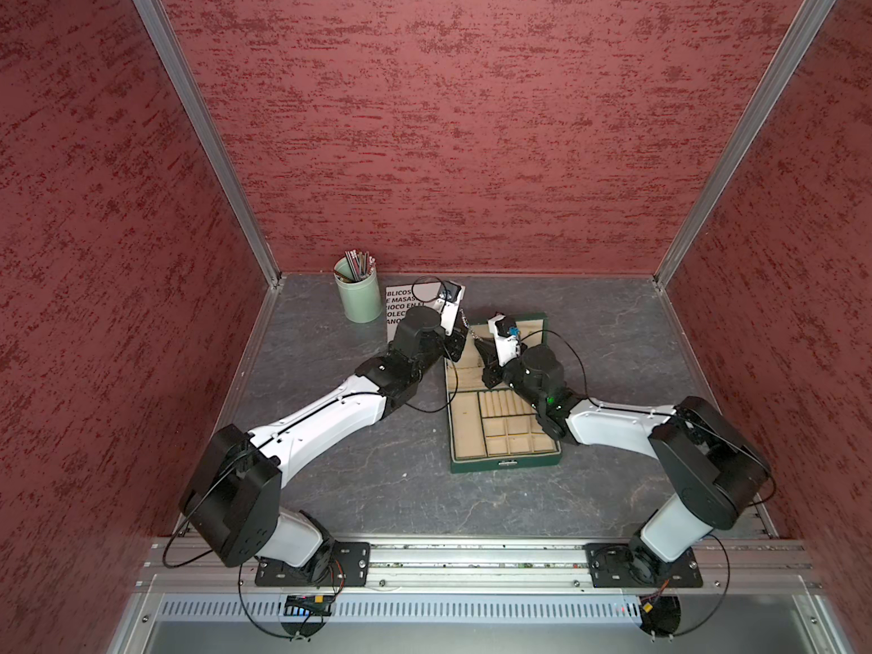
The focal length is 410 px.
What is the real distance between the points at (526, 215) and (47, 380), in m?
1.00
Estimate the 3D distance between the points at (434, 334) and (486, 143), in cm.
54.4
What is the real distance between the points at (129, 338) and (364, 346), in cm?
49.5
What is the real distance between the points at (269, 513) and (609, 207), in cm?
102.3
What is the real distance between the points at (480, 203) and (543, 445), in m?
0.62
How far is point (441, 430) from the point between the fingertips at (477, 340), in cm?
22.7
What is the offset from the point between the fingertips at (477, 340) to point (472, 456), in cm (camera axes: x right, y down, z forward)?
-1.2, 23.4, -4.2
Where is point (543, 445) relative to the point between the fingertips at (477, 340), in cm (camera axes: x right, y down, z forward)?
13.7, 21.7, -2.5
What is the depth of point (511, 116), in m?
0.89
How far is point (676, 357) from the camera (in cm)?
106.1
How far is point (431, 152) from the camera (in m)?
0.96
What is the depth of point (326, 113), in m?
0.89
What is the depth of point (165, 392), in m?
0.80
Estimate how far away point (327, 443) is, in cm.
51.9
